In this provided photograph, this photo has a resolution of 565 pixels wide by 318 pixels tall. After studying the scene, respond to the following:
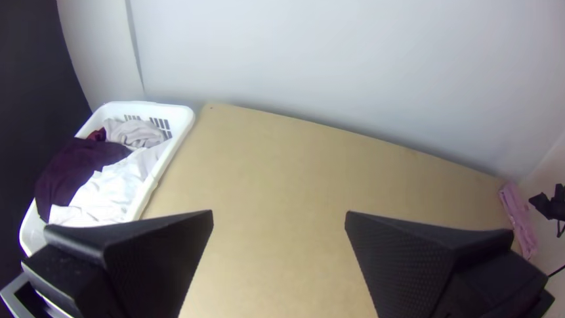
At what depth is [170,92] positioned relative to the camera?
76.5cm

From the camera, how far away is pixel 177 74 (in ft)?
2.293

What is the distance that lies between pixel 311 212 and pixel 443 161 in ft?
1.599

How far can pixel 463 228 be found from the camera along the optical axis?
1.415ft

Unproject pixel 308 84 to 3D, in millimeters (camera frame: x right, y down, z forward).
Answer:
(77, -216, 630)

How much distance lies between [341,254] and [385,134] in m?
0.469

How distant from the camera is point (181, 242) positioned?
7.5 cm

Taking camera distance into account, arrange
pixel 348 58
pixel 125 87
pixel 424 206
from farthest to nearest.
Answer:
1. pixel 125 87
2. pixel 348 58
3. pixel 424 206

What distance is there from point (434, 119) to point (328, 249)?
539 mm

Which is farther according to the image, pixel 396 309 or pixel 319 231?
pixel 319 231

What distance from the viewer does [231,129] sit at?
54.4cm

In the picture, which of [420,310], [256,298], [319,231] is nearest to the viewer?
[420,310]

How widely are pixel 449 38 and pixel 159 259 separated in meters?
0.684

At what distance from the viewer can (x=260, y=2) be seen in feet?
1.557

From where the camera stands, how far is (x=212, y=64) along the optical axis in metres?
0.646

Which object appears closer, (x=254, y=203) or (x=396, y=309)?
(x=396, y=309)

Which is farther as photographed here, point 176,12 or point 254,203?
point 176,12

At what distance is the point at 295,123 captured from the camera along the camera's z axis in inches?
23.08

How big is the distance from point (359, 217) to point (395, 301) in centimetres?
4.2

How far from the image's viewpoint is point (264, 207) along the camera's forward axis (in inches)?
16.59

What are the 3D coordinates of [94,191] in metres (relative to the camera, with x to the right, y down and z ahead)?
(-0.495, 0.086, 0.442)

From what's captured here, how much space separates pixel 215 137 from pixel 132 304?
50.1 centimetres

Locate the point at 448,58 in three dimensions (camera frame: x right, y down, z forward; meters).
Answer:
(0.452, -0.271, 0.447)
